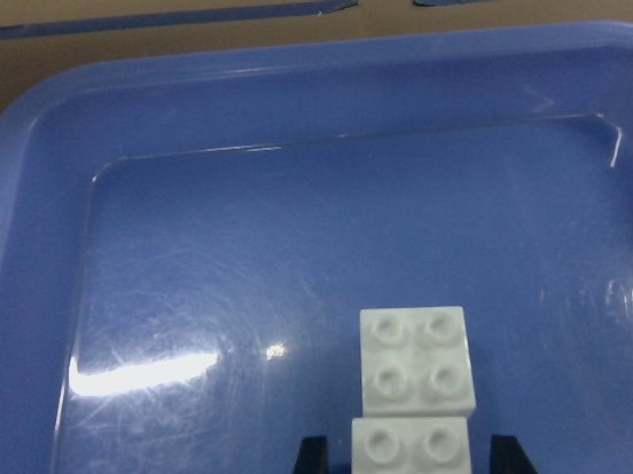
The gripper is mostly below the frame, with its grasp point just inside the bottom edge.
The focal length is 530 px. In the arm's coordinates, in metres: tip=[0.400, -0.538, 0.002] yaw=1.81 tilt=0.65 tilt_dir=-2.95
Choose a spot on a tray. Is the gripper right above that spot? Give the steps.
Tray: pixel (208, 211)
Spot straight below the gripper: (408, 466)
Offset right in the image ≈ -0.072 m
Offset up in the image ≈ 0.096 m
Image right, in the arm's axes = (cos(yaw), sin(yaw)) = (cos(1.81), sin(1.81)) = (-0.237, 0.972)
Image up, in the arm's axes = (-sin(yaw), cos(yaw)) = (-0.972, -0.237)
Move = offset right × image right + offset up × image up = -0.072 × (-0.237, 0.972) + 0.096 × (-0.972, -0.237) = (-0.076, -0.093) m
Target = tip + move = (0.400, -0.538) + (-0.076, -0.093) = (0.324, -0.631) m
Length of the move = √((-0.076)² + (-0.093)²) = 0.120 m
Lined up (within 0.02 m)? 0.120 ≥ 0.02, so no
